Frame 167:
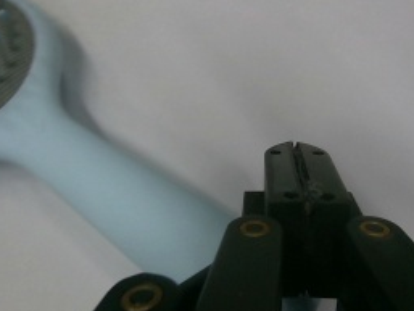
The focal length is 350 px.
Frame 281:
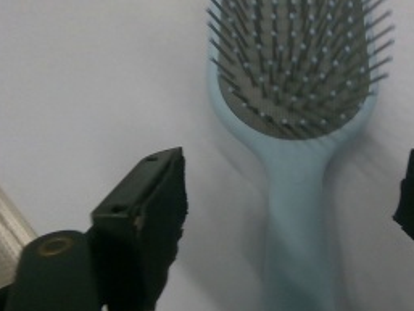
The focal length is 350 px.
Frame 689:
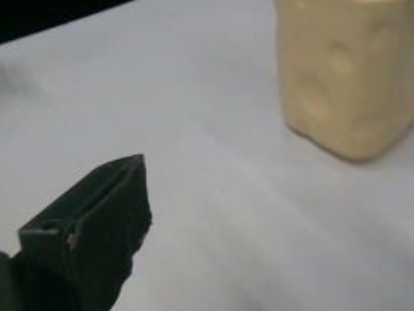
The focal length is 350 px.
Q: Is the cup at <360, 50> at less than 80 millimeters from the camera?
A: no
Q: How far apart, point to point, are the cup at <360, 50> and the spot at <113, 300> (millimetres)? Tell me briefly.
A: About 155 millimeters.
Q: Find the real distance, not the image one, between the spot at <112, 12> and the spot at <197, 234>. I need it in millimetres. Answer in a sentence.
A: I get 411 millimeters.
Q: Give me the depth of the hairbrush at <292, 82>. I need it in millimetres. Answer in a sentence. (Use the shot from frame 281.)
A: The depth is 129 millimeters.
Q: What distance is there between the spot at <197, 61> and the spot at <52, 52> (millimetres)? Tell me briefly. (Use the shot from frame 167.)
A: approx 52 millimeters
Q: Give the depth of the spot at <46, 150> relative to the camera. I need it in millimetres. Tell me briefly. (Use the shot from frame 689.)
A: Close to 299 millimeters.
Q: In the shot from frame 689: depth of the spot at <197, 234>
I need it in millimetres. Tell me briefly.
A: 209 millimeters or so.
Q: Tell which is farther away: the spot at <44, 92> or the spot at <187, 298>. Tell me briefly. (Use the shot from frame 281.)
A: The spot at <44, 92>, by depth.
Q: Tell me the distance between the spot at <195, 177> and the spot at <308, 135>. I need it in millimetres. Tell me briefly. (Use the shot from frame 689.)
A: Somewhere around 87 millimeters.
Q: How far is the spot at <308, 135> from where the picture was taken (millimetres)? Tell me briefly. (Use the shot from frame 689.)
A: Looks like 251 millimeters.
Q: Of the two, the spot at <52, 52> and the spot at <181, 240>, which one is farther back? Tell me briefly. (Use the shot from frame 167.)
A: The spot at <52, 52>, I'd say.
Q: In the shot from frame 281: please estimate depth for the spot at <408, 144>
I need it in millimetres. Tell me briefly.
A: Roughly 140 millimeters.
